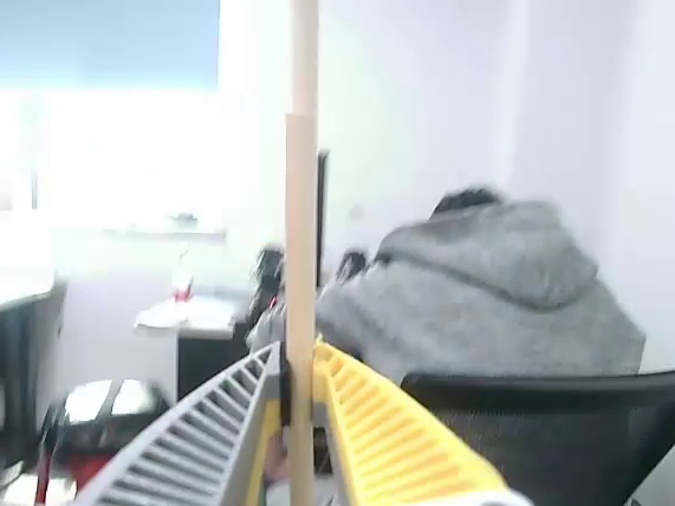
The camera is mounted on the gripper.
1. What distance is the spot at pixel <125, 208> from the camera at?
2.37 m
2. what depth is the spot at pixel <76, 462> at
1.46 m
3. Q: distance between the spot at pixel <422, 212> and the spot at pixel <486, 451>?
1.83 m
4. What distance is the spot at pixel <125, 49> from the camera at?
2.30 m
